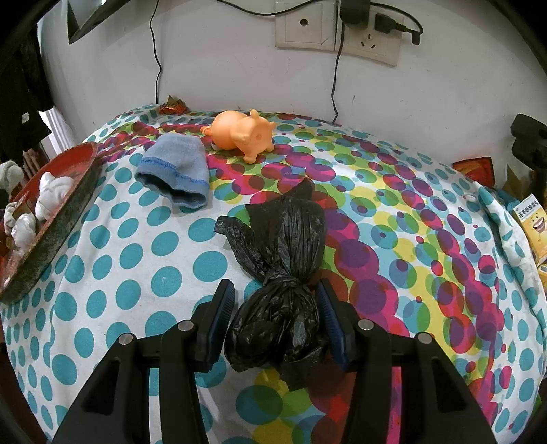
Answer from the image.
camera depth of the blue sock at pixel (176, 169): 152 millimetres.
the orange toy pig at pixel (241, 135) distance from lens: 189 millimetres.
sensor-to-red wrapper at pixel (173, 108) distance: 333 millimetres.
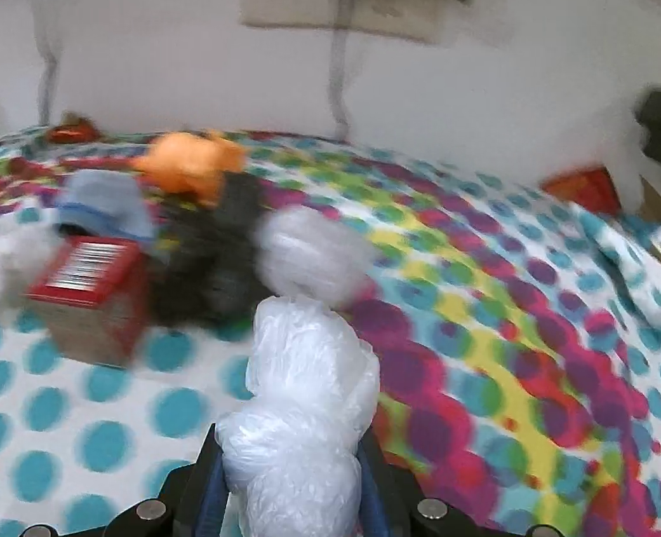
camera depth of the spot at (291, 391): 103 millimetres.
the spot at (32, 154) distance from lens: 342 millimetres.
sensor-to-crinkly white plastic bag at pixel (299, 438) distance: 91 millimetres.
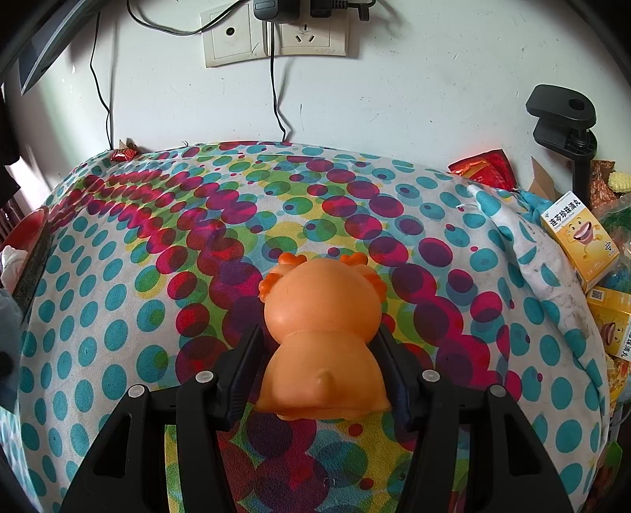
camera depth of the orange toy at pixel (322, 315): 87 millimetres.
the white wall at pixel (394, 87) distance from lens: 189 millimetres.
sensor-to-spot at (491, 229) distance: 168 millimetres.
